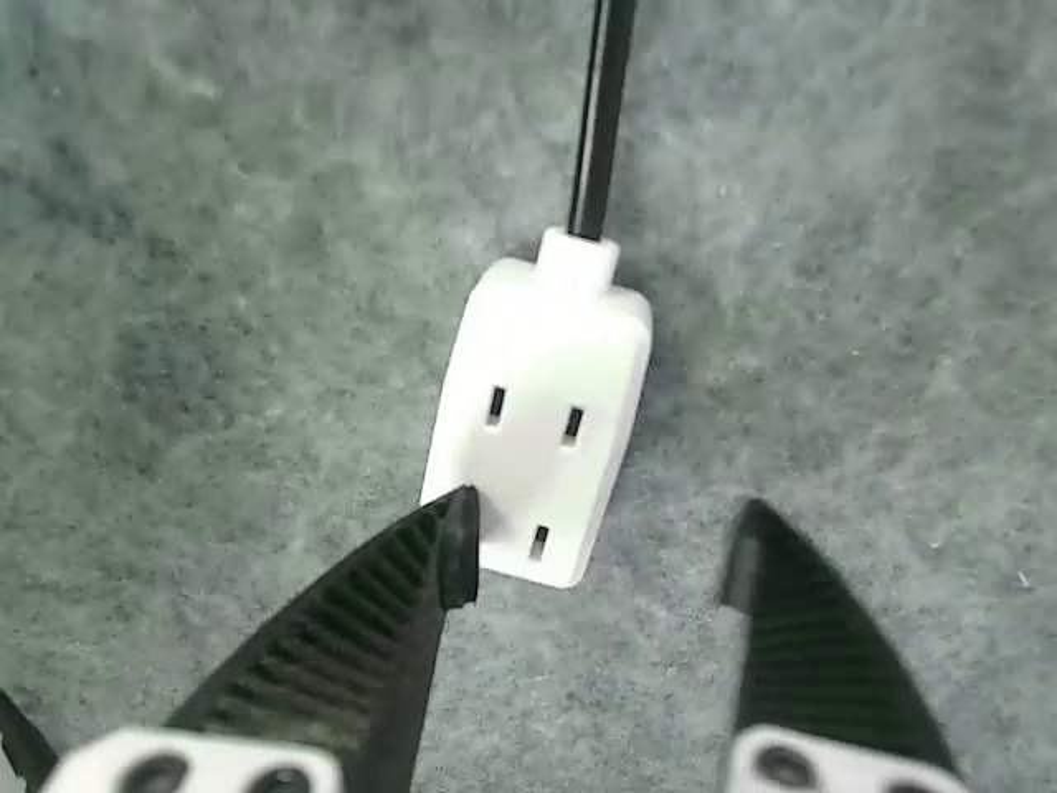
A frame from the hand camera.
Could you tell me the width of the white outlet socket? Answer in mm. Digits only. 32
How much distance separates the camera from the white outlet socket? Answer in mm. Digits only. 120
